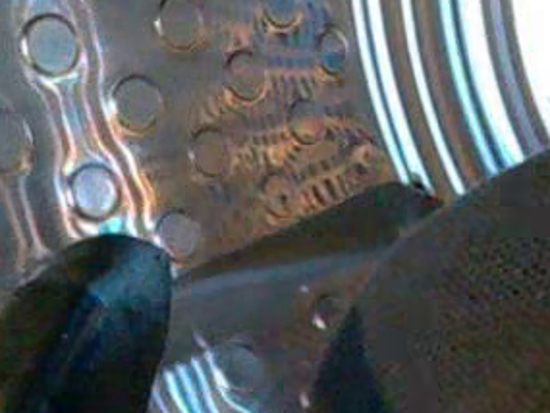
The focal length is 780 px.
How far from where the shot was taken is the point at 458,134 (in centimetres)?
41.7

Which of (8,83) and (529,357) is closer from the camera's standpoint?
(529,357)

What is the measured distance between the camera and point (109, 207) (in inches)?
11.90

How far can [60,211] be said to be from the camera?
0.286 m

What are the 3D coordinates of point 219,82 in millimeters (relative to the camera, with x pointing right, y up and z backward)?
(-25, 55, -357)

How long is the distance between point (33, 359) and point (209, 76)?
0.292 metres

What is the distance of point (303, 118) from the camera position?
393 mm

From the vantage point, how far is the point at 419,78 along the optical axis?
1.354 ft

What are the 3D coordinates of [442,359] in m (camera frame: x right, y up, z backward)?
(0.017, -0.016, -0.078)

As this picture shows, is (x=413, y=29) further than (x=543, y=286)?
Yes

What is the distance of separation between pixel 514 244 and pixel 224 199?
276 mm

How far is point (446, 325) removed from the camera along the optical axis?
8.0cm

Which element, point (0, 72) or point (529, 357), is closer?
point (529, 357)

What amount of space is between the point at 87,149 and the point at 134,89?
35 mm

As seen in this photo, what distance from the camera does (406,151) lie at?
422 millimetres

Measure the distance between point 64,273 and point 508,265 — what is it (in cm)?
4.5

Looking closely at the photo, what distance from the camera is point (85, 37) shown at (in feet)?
0.983
